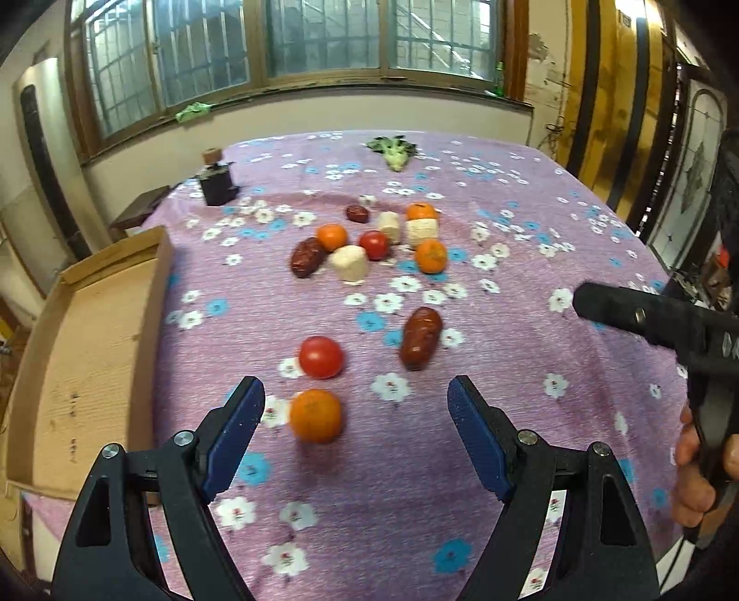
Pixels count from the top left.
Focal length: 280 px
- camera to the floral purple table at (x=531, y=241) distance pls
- 29.7 cm
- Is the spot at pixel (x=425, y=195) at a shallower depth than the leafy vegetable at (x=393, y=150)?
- yes
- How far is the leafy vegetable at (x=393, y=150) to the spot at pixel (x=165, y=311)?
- 45.4 cm
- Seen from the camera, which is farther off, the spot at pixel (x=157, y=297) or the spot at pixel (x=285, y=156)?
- the spot at pixel (x=285, y=156)
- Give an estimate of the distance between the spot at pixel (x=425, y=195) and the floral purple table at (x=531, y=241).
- 16.5 cm
